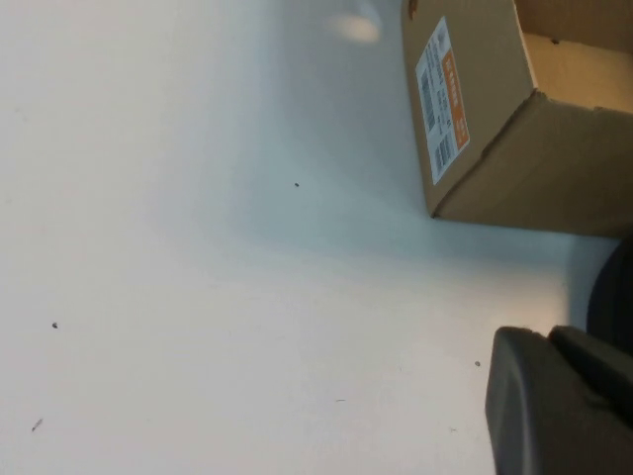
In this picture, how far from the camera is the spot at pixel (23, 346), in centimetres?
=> It's roughly 30.7 centimetres from the lens.
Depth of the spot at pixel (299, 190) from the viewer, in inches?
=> Around 15.6 inches.
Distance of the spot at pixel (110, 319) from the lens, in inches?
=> 12.8 inches or so.
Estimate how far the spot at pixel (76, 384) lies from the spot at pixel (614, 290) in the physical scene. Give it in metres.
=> About 0.339 metres apart.
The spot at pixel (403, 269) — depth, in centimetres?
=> Somewhere near 38.7 centimetres.
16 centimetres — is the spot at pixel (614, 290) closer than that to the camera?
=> Nope
